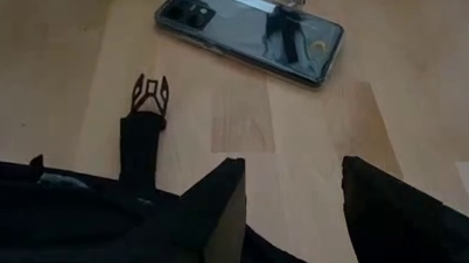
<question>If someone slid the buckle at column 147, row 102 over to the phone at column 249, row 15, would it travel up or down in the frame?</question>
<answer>Up</answer>
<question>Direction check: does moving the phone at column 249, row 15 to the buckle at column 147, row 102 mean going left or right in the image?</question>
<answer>Left</answer>
